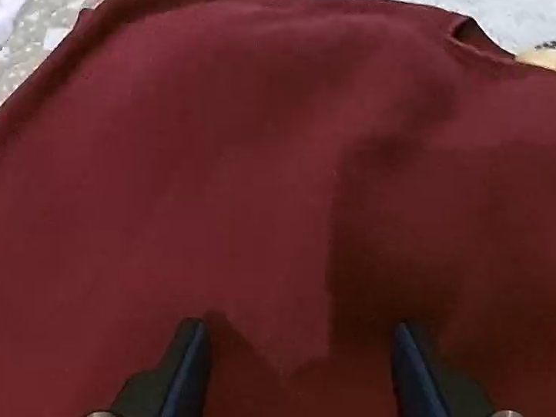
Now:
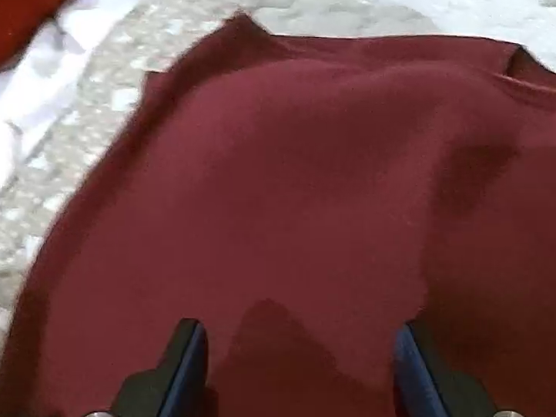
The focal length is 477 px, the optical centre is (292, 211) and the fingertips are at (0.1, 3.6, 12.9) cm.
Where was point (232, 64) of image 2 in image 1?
[169, 4]
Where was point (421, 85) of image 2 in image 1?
[360, 36]
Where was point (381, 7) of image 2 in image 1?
out of view
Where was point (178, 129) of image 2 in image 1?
[103, 65]
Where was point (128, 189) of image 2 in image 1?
[44, 122]
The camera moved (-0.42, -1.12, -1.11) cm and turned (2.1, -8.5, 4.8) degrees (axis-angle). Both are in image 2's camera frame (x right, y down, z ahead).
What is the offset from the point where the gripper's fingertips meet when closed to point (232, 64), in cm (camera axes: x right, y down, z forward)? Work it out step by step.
Same point in image 1: (169, 4)
Lens distortion: too large to triangulate
Estimated depth ≈ 19.4 cm
Right of the camera ≈ -2.6 cm
Down from the camera ≈ -6.2 cm
From the fingertips = (right, down, depth) − fingertips = (-2.6, -6.2, 19.4) − (0.1, 3.6, 12.9) = (-2.7, -9.8, 6.5) cm
Would closing now pinch that exact spot? no
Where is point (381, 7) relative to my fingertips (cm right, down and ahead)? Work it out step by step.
Same point in image 1: out of view, so can't triangulate
Estimated depth ≈ 24.5 cm
Right of the camera ≈ 5.0 cm
Down from the camera ≈ -11.4 cm
From the fingertips = (right, down, depth) − fingertips = (5.0, -11.4, 24.5) − (0.1, 3.6, 12.9) = (4.9, -15.0, 11.6) cm
Would closing now pinch that exact spot? no
